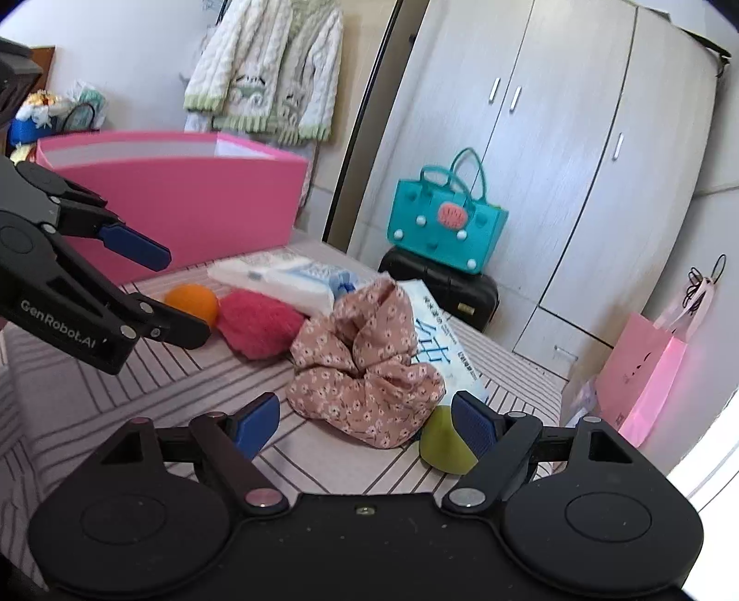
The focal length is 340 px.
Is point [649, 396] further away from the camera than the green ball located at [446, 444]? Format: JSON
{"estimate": true}
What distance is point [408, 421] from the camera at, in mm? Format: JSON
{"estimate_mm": 196}
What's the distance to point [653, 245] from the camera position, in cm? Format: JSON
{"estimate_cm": 77.7}
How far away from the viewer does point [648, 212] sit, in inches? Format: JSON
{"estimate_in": 29.7}
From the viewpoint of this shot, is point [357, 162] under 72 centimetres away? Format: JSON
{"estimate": false}
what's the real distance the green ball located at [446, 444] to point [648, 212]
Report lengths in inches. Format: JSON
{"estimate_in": 42.9}
